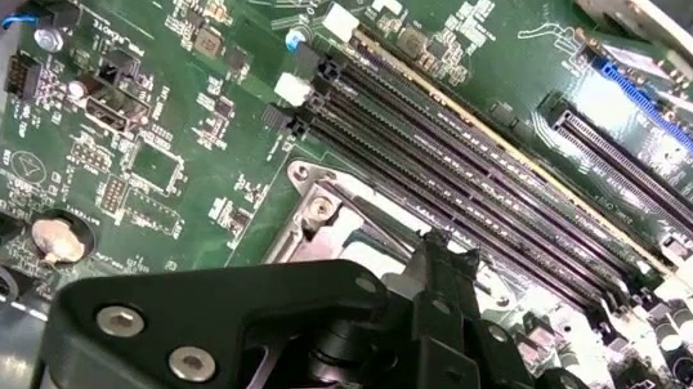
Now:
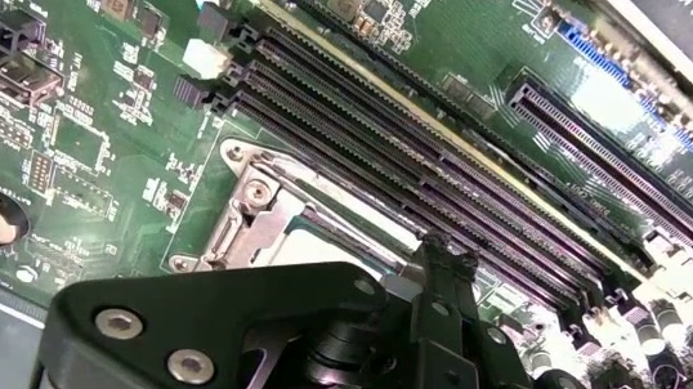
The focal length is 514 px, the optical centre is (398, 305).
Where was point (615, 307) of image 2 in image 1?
[639, 305]
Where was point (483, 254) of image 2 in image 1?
[522, 261]
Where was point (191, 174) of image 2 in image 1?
[257, 193]
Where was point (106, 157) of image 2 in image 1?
[178, 179]
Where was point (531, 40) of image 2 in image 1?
[568, 74]
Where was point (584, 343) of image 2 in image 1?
[613, 339]
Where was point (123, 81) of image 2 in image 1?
[204, 111]
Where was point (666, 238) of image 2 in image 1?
[681, 244]
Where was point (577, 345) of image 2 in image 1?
[607, 342]
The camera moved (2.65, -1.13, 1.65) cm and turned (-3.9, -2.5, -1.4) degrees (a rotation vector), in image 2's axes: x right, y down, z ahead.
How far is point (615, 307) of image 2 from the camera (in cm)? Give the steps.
Same point in image 1: (639, 305)
Lens distortion: small
With the camera's turn undone = (639, 305) rotated by (3.9, 2.5, 1.4) degrees = (668, 276)
Disparity in x = 668 − 615 = 53 px
Pixels from centre = 668 − 398 = 270 px
Depth = (focal length × move right − pixels from centre × move ahead) / disparity = (514 × 2.65 − 270 × 1.65) / 53 = (1362.1 − 445.5) / 53 = 916.6 / 53 = 17.3 cm
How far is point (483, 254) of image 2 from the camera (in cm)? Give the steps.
Same point in image 1: (522, 261)
Lens distortion: small
With the camera's turn undone = (522, 261) rotated by (3.9, 2.5, 1.4) degrees = (549, 228)
Disparity in x = 549 − 483 = 66 px
Pixels from centre = 549 − 398 = 151 px
Depth = (focal length × move right − pixels from centre × move ahead) / disparity = (514 × 2.65 − 151 × 1.65) / 66 = (1362.1 − 249.15) / 66 = 1112.95 / 66 = 16.9 cm
